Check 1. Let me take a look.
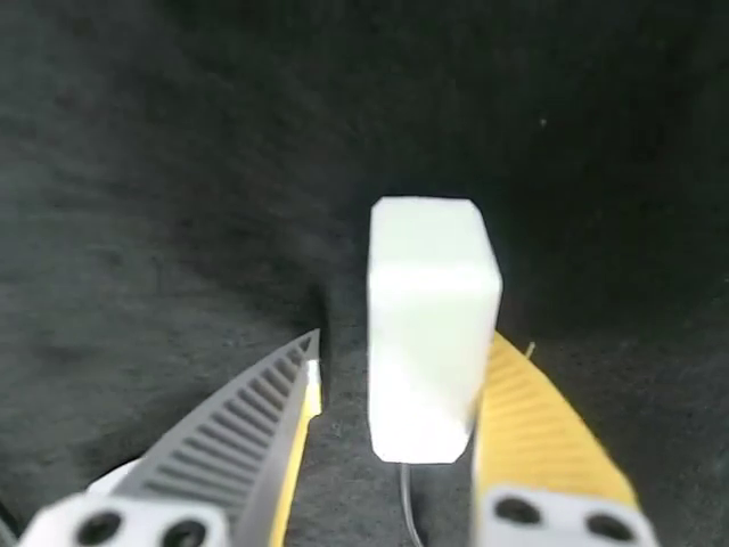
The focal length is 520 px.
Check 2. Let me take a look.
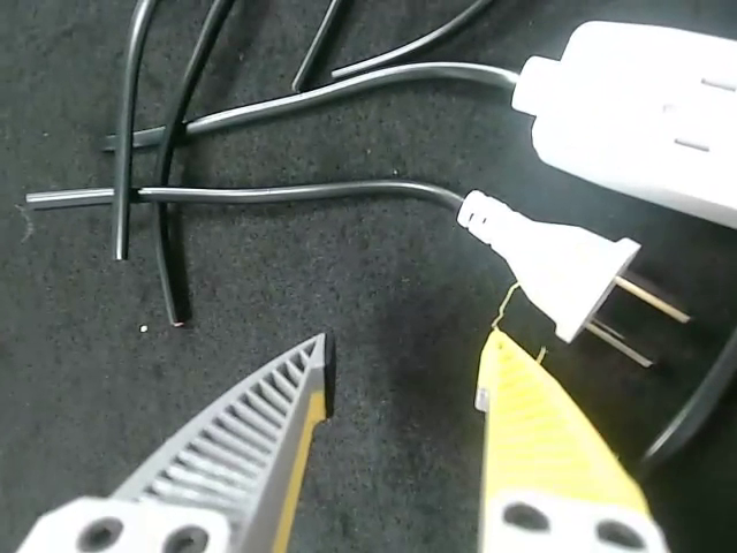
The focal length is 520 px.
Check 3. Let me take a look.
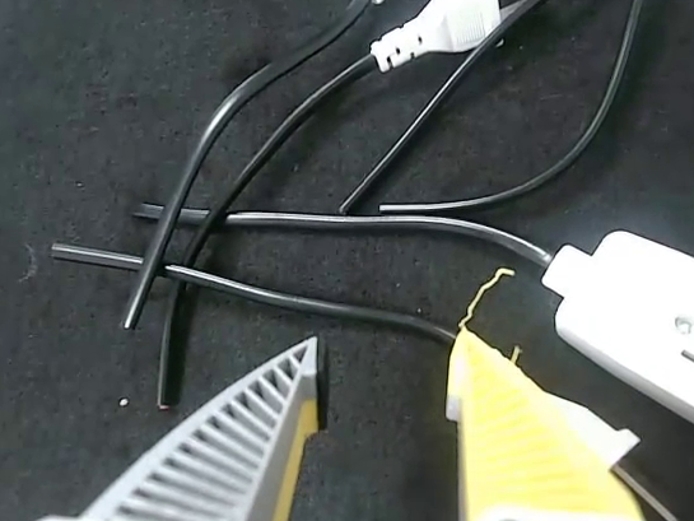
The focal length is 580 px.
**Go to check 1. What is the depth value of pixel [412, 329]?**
87 mm

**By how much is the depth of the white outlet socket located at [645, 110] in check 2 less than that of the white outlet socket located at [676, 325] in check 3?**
24 mm

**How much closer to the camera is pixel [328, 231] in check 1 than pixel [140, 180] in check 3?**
85 mm

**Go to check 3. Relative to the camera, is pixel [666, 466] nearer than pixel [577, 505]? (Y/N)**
N

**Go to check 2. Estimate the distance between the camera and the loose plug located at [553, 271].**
113 mm

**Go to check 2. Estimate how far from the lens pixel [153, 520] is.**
72 mm

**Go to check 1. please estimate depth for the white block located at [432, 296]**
83 mm

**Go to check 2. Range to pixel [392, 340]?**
138 mm

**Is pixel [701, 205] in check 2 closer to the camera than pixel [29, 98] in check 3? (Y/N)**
Y

